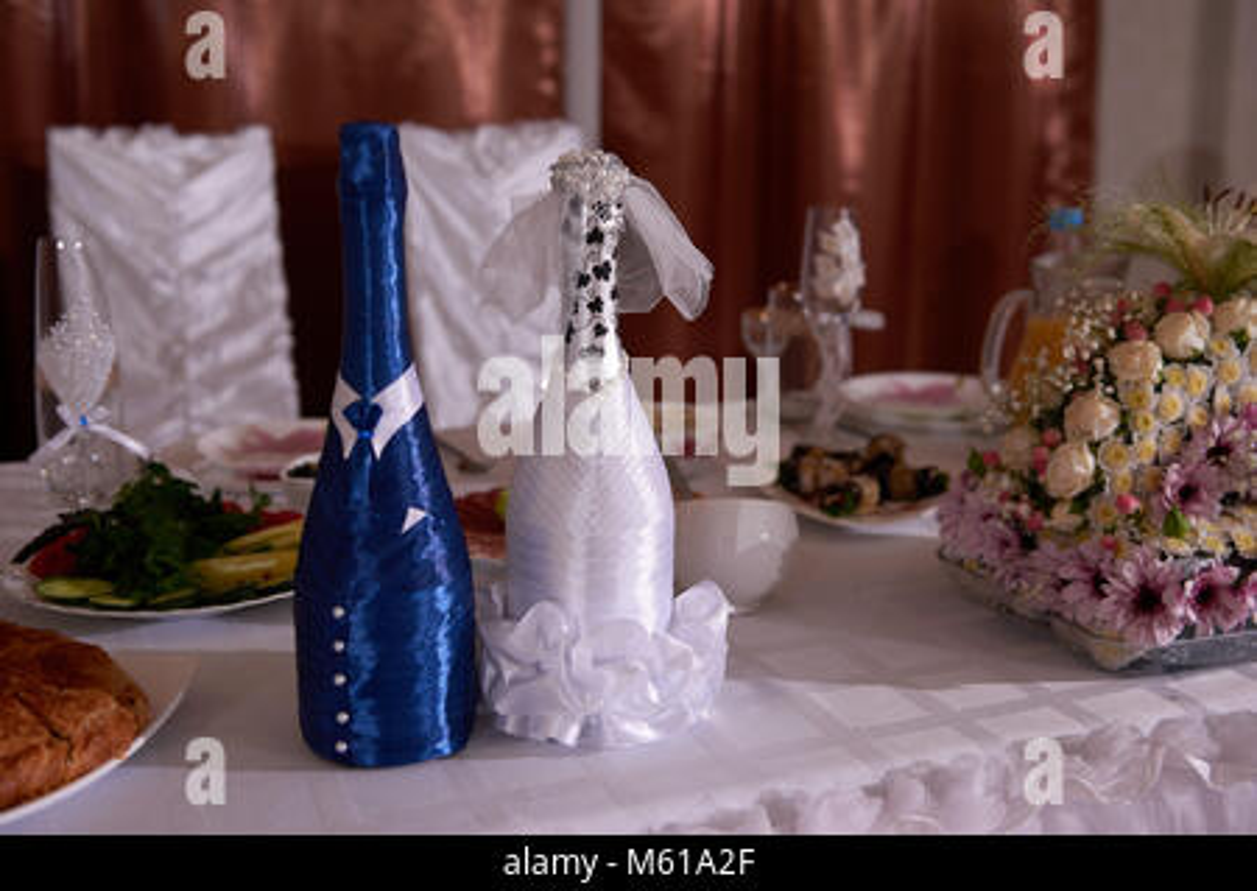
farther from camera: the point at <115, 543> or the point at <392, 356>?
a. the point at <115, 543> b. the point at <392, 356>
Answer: a
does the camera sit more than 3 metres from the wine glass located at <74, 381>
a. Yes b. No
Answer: b
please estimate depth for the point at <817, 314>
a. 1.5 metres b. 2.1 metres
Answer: b
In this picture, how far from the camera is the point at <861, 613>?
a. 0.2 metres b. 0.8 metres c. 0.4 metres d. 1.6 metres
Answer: d
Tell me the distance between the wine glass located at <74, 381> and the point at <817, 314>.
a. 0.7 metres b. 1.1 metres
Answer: a
